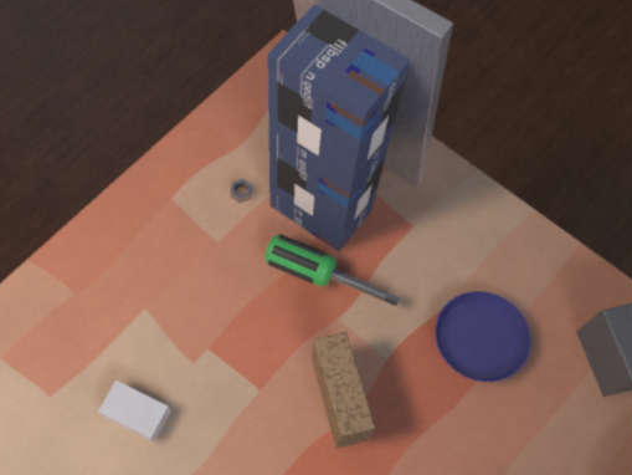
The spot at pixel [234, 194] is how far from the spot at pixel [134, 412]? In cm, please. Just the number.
18.7
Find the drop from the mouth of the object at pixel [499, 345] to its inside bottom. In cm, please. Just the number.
0.9
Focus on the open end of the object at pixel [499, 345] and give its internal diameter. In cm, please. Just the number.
6.6
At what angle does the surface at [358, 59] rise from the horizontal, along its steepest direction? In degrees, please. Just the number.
0
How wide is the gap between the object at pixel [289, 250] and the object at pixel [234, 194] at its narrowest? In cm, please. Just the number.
4.4
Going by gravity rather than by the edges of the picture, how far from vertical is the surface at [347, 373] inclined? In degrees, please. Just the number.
90
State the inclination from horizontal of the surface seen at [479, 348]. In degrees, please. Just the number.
0
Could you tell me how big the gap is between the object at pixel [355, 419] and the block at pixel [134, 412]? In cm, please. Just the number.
10.7
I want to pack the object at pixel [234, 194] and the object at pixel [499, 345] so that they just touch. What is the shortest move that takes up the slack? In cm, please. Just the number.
17.1
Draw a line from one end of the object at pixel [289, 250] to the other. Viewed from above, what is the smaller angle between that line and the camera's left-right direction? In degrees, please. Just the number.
24
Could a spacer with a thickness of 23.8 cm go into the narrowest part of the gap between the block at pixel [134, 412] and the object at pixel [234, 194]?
No
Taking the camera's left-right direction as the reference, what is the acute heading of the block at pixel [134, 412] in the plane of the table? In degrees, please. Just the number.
24
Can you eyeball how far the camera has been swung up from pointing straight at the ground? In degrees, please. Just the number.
25
